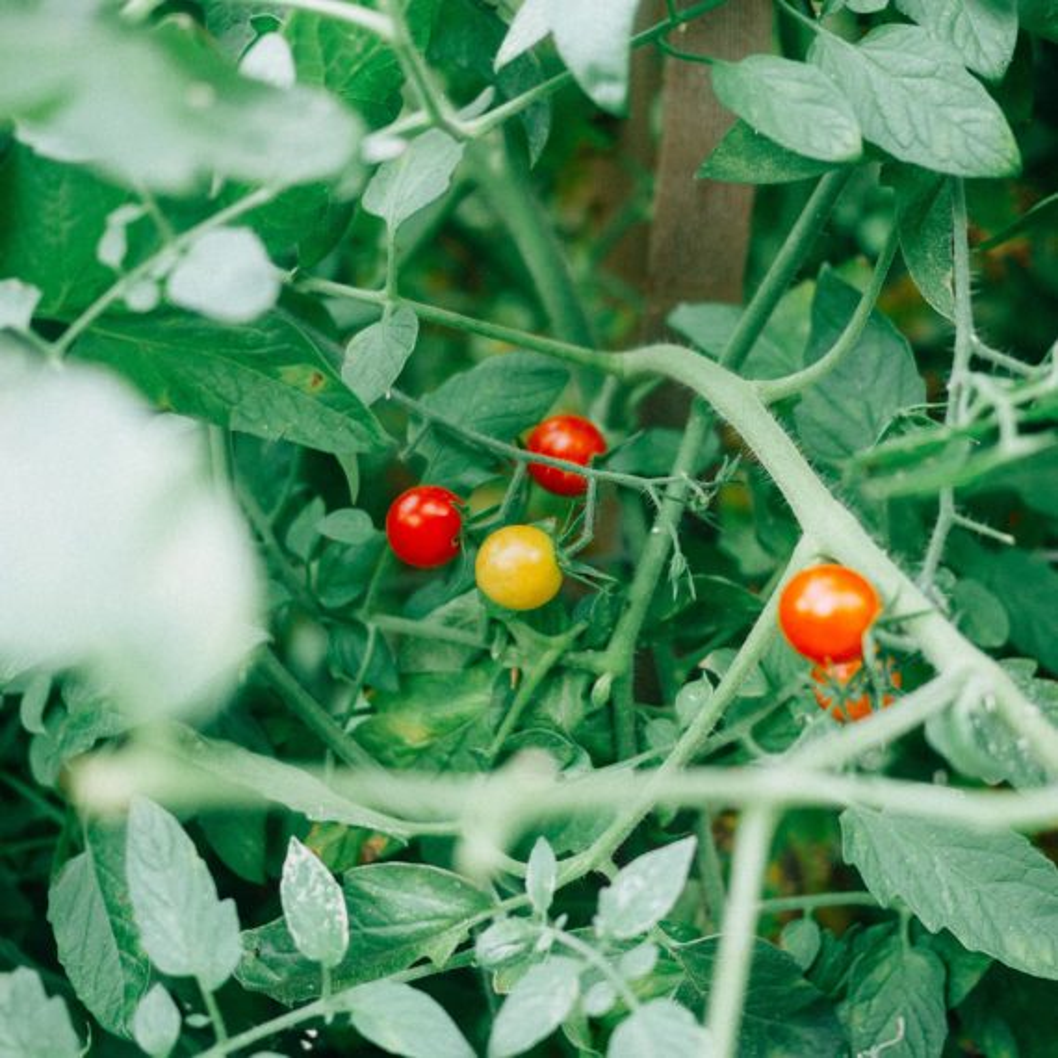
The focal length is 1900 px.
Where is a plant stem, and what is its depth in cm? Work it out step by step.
Pixel: (696, 438)
Endpoints: (619, 750), (825, 177)
Size in the image = √((825 - 619)² + (750 - 177)²) = 609 px
Physical size ≈ 18.5 cm
Distance = focal length × physical size / size in the image = 1900 × 18.5 / 609 = 57.7 cm
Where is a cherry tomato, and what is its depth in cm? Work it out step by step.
Pixel: (828, 613)
Endpoints: (787, 639), (871, 585)
Size in the image = √((871 - 787)² + (639 - 585)²) = 100 px
Physical size ≈ 2.4 cm
Distance = focal length × physical size / size in the image = 1900 × 2.4 / 100 = 45.6 cm
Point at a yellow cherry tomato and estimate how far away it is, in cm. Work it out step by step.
Pixel: (518, 568)
Endpoints: (487, 539), (552, 598)
Size in the image = √((552 - 487)² + (598 - 539)²) = 88 px
Physical size ≈ 2.5 cm
Distance = focal length × physical size / size in the image = 1900 × 2.5 / 88 = 54.0 cm
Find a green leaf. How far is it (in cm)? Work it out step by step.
Pixel: (238, 377)
Endpoints: (90, 333), (379, 425)
Size in the image = √((379 - 90)² + (425 - 333)²) = 303 px
Physical size ≈ 8.1 cm
Distance = focal length × physical size / size in the image = 1900 × 8.1 / 303 = 50.8 cm
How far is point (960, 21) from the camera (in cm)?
52.9
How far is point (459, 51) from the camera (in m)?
0.579
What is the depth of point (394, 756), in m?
0.584
